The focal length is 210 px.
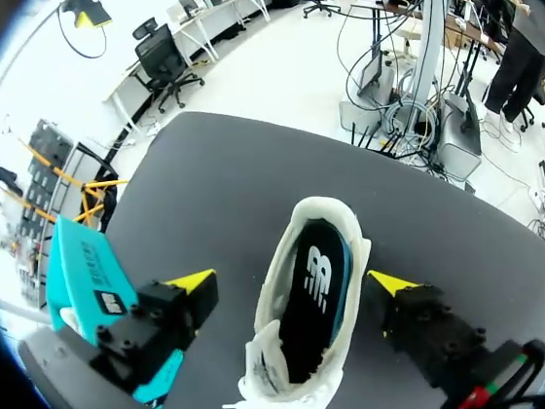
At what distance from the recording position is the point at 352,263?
0.477 feet

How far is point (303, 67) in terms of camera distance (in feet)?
5.38

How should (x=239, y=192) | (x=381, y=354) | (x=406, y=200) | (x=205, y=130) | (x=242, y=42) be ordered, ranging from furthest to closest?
(x=242, y=42)
(x=205, y=130)
(x=239, y=192)
(x=406, y=200)
(x=381, y=354)

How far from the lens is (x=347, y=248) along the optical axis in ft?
0.48

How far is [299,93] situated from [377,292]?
1695 mm

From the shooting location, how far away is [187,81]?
2.05 meters

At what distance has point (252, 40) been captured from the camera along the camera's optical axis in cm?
229.1

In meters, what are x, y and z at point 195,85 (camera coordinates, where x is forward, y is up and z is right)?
(2.136, 1.487, -1.003)

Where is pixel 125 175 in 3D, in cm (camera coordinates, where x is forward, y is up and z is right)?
(192.6, 32.7, -173.3)

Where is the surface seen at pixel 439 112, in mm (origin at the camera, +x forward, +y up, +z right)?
(700, 471, 833)

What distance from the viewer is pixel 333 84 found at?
1418 mm

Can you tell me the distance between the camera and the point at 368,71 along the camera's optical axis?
2.693 feet

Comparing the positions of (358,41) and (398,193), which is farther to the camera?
(358,41)

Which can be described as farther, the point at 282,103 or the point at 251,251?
the point at 282,103

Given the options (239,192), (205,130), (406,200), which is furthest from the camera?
(205,130)

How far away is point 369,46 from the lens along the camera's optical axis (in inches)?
59.85

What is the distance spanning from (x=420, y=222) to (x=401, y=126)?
3.348ft

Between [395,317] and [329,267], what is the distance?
93 millimetres

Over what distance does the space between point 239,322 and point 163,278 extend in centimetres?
15.9

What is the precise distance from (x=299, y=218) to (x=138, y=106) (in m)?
3.21

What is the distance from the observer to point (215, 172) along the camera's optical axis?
34.5 cm

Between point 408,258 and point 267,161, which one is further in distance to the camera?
point 267,161

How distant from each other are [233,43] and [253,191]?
336.5cm
